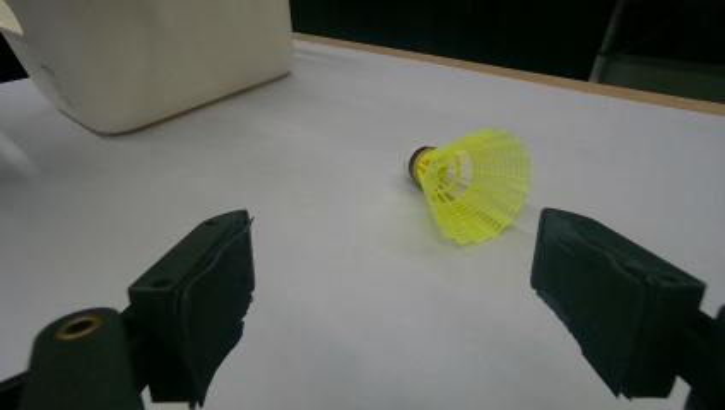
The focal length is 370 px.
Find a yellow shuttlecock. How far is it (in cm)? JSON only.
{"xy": [469, 173], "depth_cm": 24.7}
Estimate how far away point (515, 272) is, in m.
0.19
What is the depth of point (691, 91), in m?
1.25
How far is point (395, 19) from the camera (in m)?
1.53
